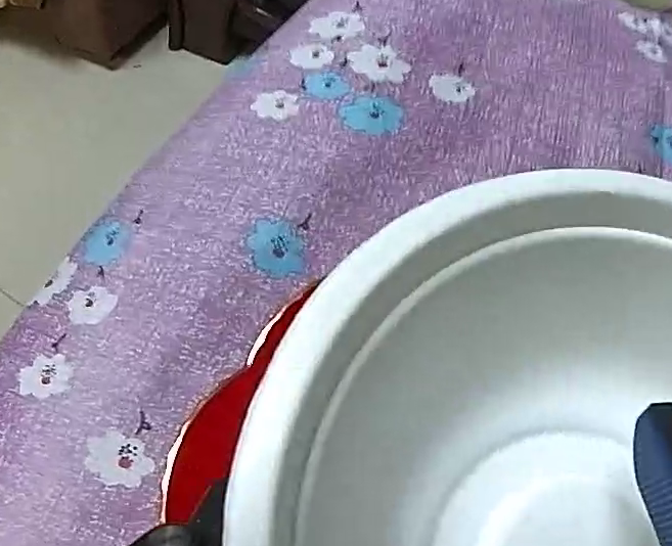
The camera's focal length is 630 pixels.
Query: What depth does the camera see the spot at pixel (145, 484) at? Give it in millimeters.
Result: 181 mm.
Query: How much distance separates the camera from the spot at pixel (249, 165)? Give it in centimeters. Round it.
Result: 25 cm.
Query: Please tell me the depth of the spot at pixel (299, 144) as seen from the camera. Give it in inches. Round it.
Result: 10 in.
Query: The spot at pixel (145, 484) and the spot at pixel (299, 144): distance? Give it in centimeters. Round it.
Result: 14 cm.
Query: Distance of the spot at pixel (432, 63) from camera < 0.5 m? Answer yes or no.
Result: Yes.
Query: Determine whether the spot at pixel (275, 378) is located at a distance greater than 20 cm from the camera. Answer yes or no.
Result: No.
